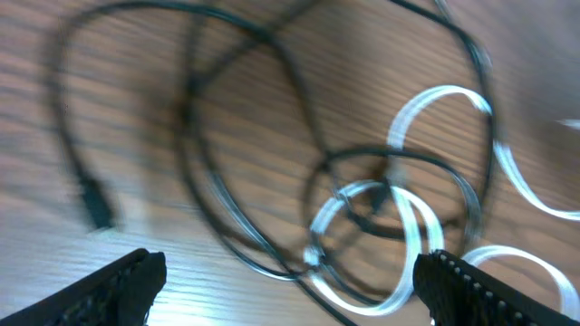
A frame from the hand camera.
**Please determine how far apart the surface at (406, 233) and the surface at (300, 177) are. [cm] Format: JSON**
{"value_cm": 9.1}

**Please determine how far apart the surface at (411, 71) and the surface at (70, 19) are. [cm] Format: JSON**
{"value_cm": 20.1}

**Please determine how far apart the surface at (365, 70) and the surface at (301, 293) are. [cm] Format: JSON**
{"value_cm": 14.9}

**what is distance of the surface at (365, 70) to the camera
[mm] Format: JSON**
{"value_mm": 193}

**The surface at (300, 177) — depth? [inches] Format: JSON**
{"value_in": 7.1}

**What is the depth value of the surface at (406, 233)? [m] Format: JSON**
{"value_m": 0.209}

